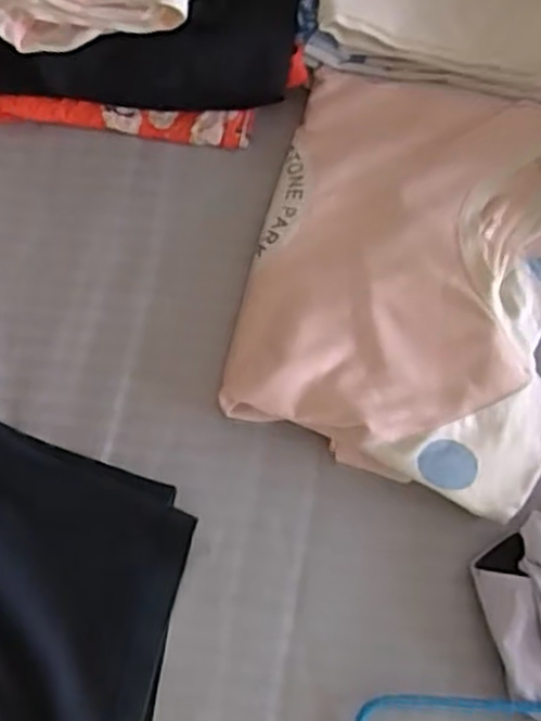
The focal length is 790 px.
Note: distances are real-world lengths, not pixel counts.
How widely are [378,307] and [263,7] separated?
0.245 meters

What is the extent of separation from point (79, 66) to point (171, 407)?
0.271 m

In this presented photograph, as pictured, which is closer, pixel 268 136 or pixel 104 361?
pixel 104 361

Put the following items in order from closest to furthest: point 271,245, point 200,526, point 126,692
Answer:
point 126,692 < point 200,526 < point 271,245

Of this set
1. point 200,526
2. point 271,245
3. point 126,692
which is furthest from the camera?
point 271,245

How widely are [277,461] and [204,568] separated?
8.7cm

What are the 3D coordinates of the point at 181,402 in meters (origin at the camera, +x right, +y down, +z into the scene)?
(-0.062, 0.030, 0.541)

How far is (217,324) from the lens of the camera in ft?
1.857

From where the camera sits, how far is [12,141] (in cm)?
60.5

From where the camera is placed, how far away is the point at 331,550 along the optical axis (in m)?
0.519

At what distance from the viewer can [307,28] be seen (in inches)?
24.00

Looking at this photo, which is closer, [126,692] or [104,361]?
[126,692]

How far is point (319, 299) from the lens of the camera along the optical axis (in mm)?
544

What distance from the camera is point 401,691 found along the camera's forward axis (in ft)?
1.598

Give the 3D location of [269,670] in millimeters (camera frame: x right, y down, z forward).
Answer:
(-1, 194, 486)

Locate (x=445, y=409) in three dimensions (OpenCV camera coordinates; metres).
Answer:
(0.109, 0.032, 0.519)

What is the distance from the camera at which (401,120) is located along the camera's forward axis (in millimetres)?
609

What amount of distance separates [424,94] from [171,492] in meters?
0.350

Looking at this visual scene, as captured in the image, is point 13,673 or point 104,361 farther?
point 104,361

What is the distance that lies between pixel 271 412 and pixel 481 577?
16.5 centimetres

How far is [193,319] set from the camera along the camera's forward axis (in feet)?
1.863

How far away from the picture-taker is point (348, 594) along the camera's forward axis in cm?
50.9

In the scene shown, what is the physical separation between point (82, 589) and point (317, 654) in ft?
0.501
